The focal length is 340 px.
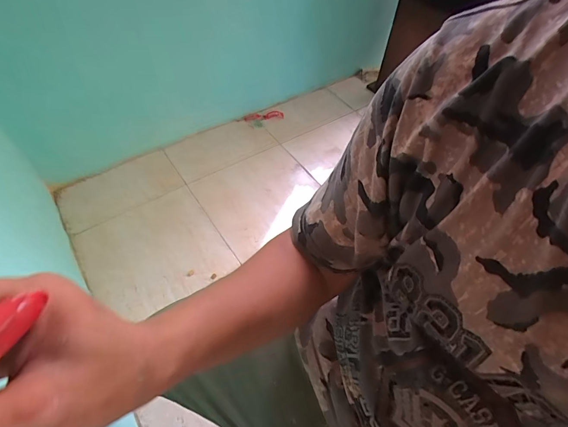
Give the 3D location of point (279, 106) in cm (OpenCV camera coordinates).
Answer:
(-2.1, -50.1, 159.7)

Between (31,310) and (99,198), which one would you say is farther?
(99,198)

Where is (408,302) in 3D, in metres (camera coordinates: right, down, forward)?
(0.093, 0.066, 0.255)

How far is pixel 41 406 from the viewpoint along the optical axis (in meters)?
0.138

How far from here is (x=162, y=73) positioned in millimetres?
1054

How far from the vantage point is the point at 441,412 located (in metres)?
0.254

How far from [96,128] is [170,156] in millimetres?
263

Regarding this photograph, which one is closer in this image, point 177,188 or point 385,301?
point 385,301

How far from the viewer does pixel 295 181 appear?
4.199 feet

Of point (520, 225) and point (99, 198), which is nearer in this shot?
point (520, 225)

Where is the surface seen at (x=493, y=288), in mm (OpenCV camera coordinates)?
(121, 44, 197)

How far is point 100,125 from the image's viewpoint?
119.2cm

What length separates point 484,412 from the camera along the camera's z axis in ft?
0.779

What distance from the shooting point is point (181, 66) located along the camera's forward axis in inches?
41.82

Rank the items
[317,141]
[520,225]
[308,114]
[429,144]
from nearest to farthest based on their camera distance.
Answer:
[520,225], [429,144], [317,141], [308,114]

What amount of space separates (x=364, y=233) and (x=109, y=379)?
0.622 ft

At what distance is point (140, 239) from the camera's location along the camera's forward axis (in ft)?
3.409

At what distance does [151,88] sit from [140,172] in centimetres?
28.7

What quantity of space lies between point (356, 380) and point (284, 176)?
1.003m

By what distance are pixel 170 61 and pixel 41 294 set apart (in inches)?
40.04

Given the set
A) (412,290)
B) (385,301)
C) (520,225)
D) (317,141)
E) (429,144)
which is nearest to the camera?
(520,225)

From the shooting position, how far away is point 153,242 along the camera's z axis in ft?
3.414

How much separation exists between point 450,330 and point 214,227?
937 mm
